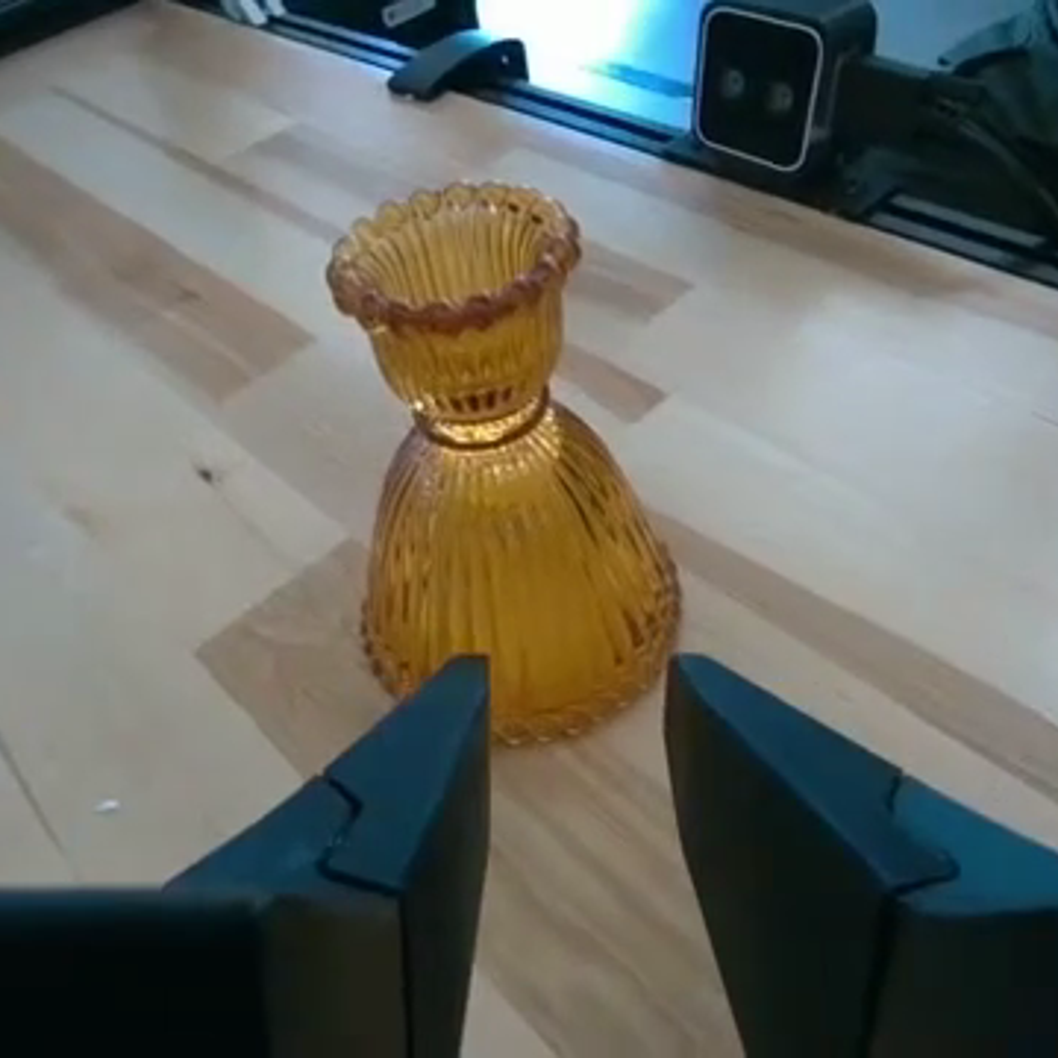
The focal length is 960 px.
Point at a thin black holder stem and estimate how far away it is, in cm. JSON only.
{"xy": [474, 60], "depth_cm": 41.9}
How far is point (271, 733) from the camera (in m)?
0.206
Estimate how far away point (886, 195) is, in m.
0.306
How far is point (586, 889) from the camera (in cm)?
17.4
